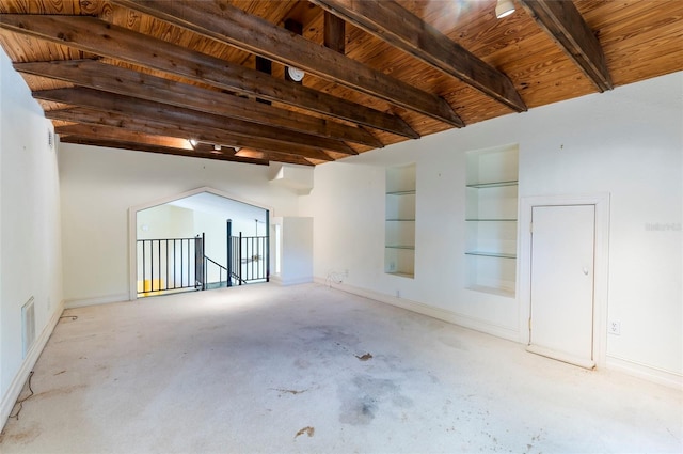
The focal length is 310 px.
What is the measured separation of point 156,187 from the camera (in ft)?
18.1

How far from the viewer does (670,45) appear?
2.34 metres

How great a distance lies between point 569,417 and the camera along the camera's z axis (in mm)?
2186

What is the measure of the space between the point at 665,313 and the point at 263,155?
231 inches

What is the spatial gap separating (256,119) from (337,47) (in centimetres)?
151

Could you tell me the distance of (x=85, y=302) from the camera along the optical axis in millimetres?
4941

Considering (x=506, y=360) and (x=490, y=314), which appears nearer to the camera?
(x=506, y=360)

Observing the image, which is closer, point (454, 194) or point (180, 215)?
point (454, 194)

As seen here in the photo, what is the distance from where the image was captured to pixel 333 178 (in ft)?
20.5

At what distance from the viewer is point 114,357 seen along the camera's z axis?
121 inches

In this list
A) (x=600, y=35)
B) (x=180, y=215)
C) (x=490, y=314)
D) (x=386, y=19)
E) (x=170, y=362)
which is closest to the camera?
(x=386, y=19)

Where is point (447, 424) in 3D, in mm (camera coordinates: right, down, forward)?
(710, 1319, 2098)

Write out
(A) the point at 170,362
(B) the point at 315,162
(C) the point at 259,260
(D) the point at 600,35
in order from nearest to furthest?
(D) the point at 600,35
(A) the point at 170,362
(B) the point at 315,162
(C) the point at 259,260

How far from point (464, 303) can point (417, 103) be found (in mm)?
2525

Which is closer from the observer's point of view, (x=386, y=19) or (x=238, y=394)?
(x=386, y=19)

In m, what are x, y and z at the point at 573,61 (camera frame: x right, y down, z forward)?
(1.72, -1.23, 2.33)

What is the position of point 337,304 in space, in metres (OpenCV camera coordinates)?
(-0.06, 1.25, 5.05)

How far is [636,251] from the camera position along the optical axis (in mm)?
2750

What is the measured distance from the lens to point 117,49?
2.20m

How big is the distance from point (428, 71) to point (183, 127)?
2975 millimetres

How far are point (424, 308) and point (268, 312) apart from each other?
2.28m

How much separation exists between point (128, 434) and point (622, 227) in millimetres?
4162

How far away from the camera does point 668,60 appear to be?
2.47m
